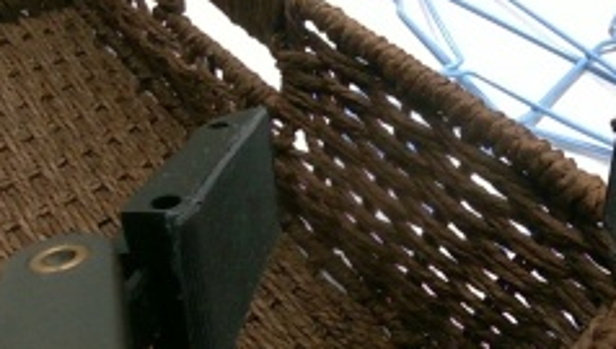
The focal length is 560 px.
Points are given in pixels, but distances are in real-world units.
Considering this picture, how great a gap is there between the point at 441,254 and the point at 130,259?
120 millimetres

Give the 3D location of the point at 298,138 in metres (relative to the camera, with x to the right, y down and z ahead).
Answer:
(-0.003, -0.014, 0.225)

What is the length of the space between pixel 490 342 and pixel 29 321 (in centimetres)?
14.9

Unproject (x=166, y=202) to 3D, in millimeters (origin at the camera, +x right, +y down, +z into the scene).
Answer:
(-19, 4, 83)

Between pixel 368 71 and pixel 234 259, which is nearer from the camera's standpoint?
pixel 234 259

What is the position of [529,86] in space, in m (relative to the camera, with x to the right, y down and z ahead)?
(0.144, -0.058, 0.350)

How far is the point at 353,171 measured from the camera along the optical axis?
20.2 cm

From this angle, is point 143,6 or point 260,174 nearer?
point 260,174

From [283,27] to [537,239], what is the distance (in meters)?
0.117

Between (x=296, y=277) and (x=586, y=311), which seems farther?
(x=296, y=277)

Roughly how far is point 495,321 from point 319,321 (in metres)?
0.080

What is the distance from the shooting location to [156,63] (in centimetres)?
30.5

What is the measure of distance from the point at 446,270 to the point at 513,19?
292 mm

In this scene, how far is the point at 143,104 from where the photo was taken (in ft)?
1.043

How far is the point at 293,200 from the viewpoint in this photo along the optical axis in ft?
0.804

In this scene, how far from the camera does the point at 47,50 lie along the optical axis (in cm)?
34.7

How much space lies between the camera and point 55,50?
348mm

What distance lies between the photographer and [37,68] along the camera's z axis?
33.7 cm

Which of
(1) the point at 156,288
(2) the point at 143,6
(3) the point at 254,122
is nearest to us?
(1) the point at 156,288

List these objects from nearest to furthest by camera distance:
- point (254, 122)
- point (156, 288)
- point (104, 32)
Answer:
1. point (156, 288)
2. point (254, 122)
3. point (104, 32)

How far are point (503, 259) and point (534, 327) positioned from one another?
0.075 ft

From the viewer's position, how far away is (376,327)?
227mm

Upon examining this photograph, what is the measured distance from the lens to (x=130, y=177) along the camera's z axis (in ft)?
0.928
